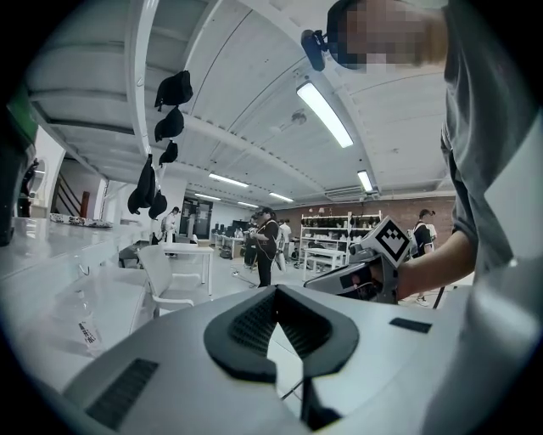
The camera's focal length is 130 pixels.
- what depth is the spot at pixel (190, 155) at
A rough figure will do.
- 280 cm
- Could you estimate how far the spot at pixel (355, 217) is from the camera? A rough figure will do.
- 376 cm
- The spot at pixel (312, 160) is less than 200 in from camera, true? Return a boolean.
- true
